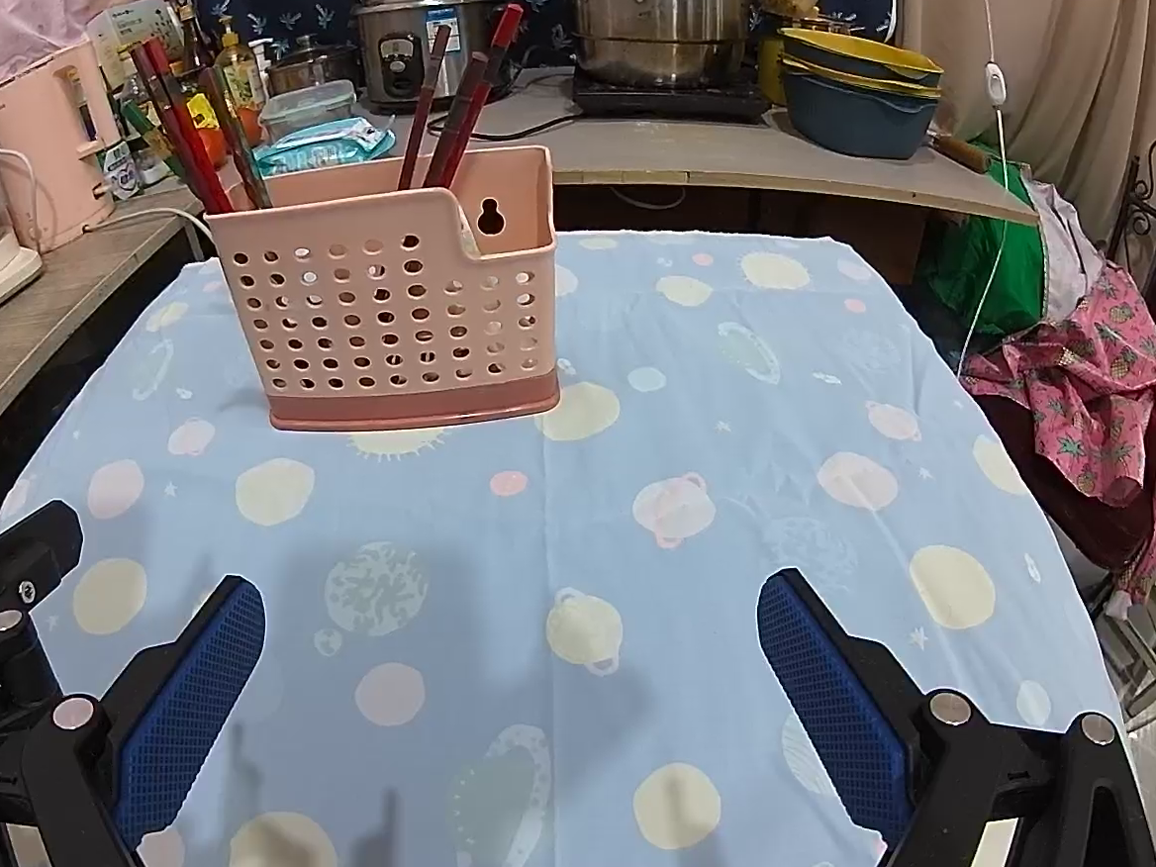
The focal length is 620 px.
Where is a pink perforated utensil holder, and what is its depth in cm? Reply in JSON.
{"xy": [385, 311], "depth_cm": 32.0}
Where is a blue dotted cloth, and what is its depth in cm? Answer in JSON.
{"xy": [511, 775], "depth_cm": 20.8}
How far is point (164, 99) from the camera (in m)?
0.239
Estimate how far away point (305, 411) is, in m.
0.362
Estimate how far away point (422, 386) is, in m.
0.349
